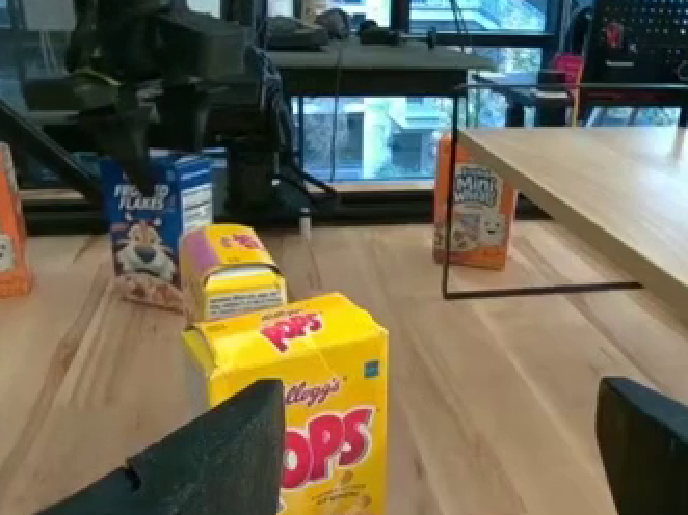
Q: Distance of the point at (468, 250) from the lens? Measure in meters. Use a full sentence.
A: The point at (468, 250) is at a depth of 0.649 meters.
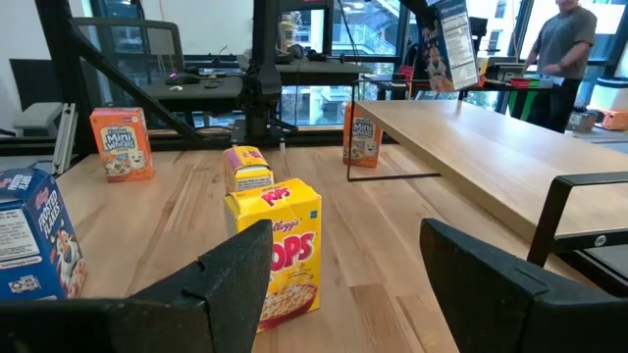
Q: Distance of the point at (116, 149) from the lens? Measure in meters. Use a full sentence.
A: The point at (116, 149) is at a depth of 0.536 meters.
